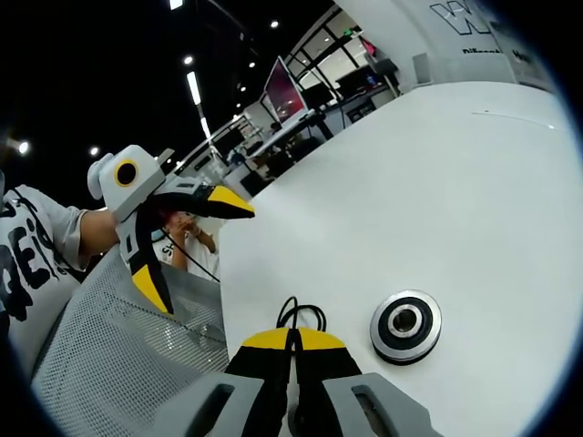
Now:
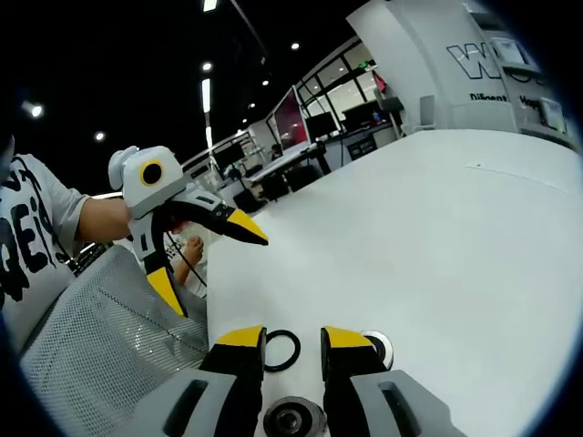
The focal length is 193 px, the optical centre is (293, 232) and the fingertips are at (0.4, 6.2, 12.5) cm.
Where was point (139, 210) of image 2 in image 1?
[123, 212]
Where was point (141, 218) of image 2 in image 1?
[126, 219]
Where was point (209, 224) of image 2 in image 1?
[194, 209]
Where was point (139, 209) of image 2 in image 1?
[122, 212]
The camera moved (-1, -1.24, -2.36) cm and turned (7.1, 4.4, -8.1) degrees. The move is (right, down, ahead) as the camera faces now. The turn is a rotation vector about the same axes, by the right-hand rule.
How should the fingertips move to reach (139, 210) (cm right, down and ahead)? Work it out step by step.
In image 1: (123, 212)
Lens distortion: too large to triangulate
Depth by eye ≈ 16.1 cm
Right of the camera ≈ -16.9 cm
Down from the camera ≈ -2.4 cm
From the fingertips = (right, down, depth) - fingertips = (-16.9, -2.4, 16.1) - (0.4, 6.2, 12.5) = (-17.3, -8.6, 3.6) cm
If I closed now, would that point be between the fingertips? no
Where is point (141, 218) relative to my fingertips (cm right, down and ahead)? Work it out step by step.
In image 1: (126, 219)
Lens distortion: too large to triangulate
Depth by eye ≈ 16.6 cm
Right of the camera ≈ -17.0 cm
Down from the camera ≈ -1.6 cm
From the fingertips = (right, down, depth) - fingertips = (-17.0, -1.6, 16.6) - (0.4, 6.2, 12.5) = (-17.4, -7.8, 4.1) cm
If I closed now, would that point be between the fingertips? no
